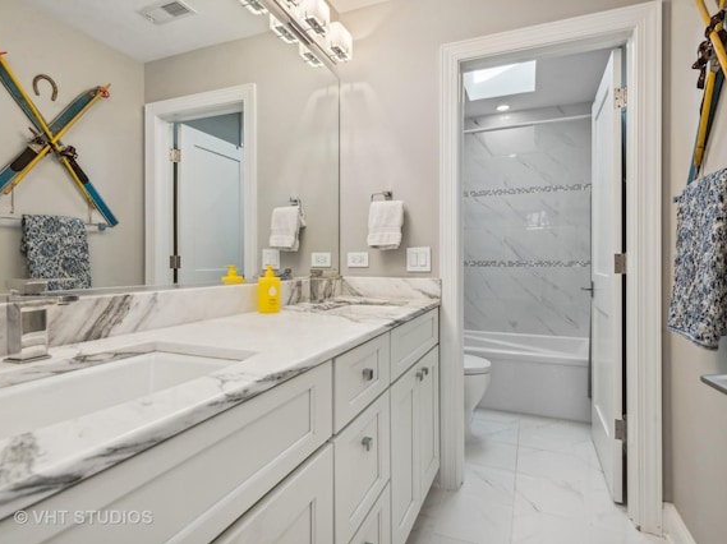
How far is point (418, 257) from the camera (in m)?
1.880
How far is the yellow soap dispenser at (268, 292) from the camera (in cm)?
146.5
